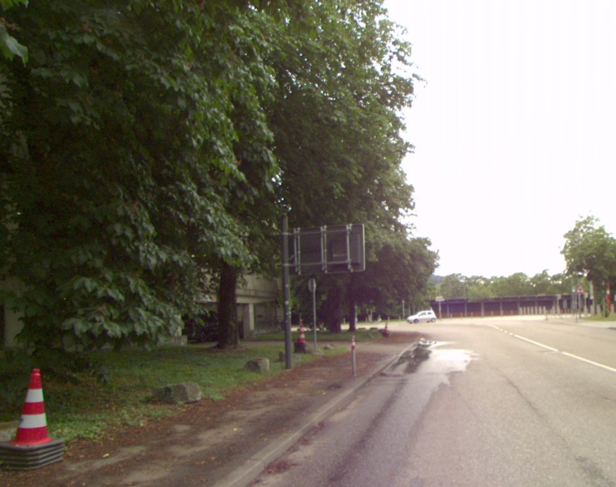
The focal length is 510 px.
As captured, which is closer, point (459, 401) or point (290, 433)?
point (290, 433)

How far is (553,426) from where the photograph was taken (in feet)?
21.1

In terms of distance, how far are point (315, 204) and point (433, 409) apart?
1400 centimetres

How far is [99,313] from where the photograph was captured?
771 centimetres

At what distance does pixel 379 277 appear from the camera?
101 ft

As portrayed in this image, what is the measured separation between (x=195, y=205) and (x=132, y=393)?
3.80 m

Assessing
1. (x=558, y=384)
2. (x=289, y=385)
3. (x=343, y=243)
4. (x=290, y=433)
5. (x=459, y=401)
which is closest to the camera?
(x=290, y=433)

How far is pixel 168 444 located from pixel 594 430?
5.64 m

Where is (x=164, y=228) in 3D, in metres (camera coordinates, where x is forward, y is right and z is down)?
(9.76, -2.22, -0.19)

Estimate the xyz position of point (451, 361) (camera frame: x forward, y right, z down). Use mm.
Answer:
(17072, 5004, 4039)

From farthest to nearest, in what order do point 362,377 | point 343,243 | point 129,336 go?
point 343,243 → point 362,377 → point 129,336

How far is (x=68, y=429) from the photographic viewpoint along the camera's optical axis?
309 inches

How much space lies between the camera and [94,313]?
7620 millimetres

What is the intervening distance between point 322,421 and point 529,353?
41.8 ft

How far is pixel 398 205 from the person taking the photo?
59.4ft

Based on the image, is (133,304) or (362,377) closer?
(133,304)

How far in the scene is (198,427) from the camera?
8.02 meters

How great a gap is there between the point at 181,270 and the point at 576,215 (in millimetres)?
50958

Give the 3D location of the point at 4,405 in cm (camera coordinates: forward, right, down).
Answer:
(913, -442, 255)

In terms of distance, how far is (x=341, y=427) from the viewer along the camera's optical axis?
7.72 m

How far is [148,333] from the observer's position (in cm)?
792

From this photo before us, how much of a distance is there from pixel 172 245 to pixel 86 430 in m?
3.35

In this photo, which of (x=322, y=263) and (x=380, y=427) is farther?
(x=322, y=263)
